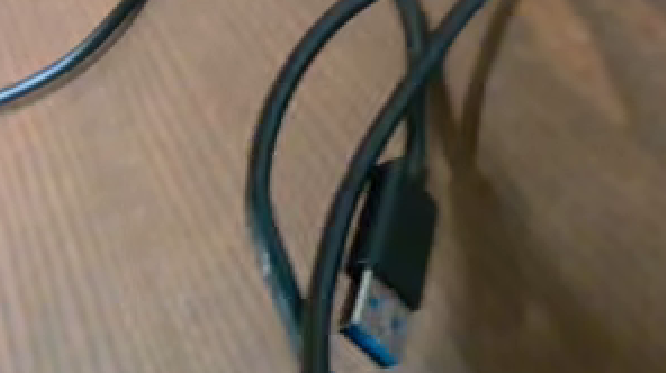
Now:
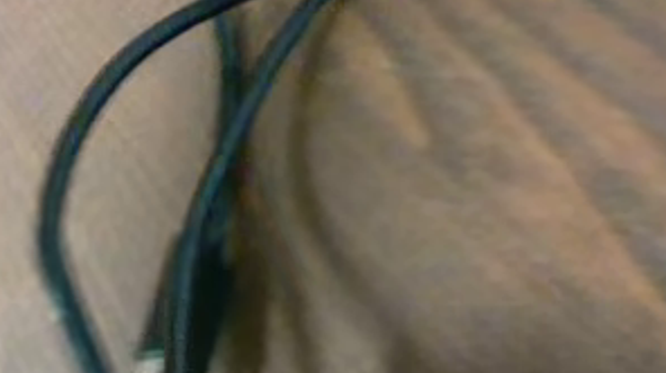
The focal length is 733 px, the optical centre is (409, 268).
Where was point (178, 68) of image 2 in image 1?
[364, 37]
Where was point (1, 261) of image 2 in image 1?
[188, 218]
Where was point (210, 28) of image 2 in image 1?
out of view
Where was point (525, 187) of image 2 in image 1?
out of view
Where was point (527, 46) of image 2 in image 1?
out of view
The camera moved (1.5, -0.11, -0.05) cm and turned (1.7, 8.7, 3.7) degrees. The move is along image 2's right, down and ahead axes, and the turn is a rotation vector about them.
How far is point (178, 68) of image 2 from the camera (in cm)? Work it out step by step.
In image 1: (364, 37)
Lens distortion: small
Without the rotation = (364, 37) rotated by (-1.7, -8.7, -3.7) degrees = (237, 63)
Parallax in x = 237 - 178 = 59 px
Pixels from centre = 237 - 409 = -172 px
Depth = (focal length * move right - pixels from centre * move ahead) / parallax = (733 * 1.5 - (-172) * (-0.05)) / 59 = (1099.5 - 8.6) / 59 = 1090.9 / 59 = 18.5 cm
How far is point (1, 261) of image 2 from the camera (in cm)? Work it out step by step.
In image 1: (188, 218)
Lens distortion: small
Without the rotation = (188, 218) rotated by (-1.7, -8.7, -3.7) degrees = (58, 256)
Parallax in x = 58 - 1 = 57 px
Pixels from centre = 58 - 409 = -351 px
Depth = (focal length * move right - pixels from centre * move ahead) / parallax = (733 * 1.5 - (-351) * (-0.05)) / 57 = (1099.5 - 17.55) / 57 = 1081.95 / 57 = 19.0 cm
